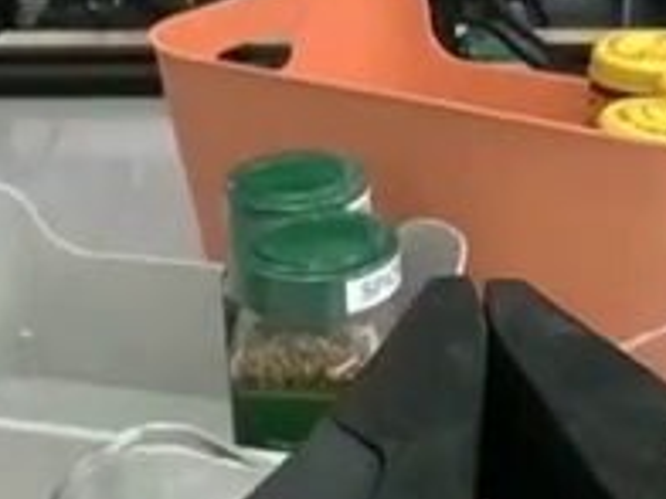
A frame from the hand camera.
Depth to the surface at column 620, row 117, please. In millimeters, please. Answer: Somewhere near 376 mm.
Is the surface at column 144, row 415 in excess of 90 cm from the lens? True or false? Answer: False.
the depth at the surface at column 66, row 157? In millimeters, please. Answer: Somewhere near 686 mm.
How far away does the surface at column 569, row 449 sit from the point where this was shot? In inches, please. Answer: 2.9 in or so.
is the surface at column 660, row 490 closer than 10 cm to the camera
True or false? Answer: True.
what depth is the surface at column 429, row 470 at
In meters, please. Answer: It's about 0.068 m away.
